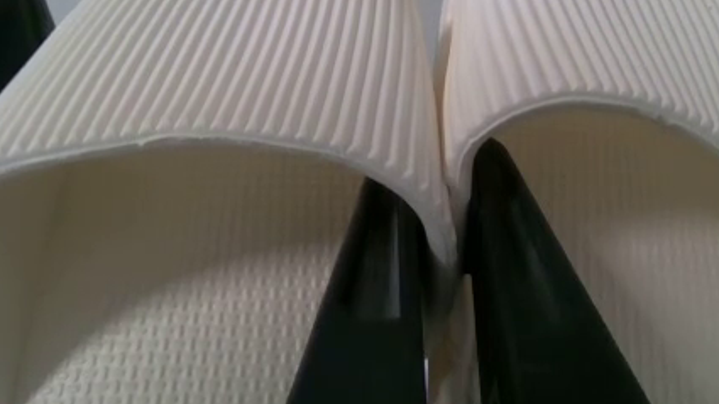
The surface at (36, 266) is at a depth of 127 mm.
From the lens, the surface at (10, 391) is about 120 mm away.
The surface at (88, 352) is at a depth of 118 mm.
In this image, the depth of the surface at (41, 382) is roughly 119 mm.
The distance from the surface at (88, 352) to the surface at (61, 261) is 23 mm.
Seen from the camera, the surface at (107, 333) lies at a depth of 119 mm.
The direct distance between the surface at (41, 382) and the surface at (92, 240) works out to 30 mm.
The range from the camera to the surface at (92, 240) is 124 mm.
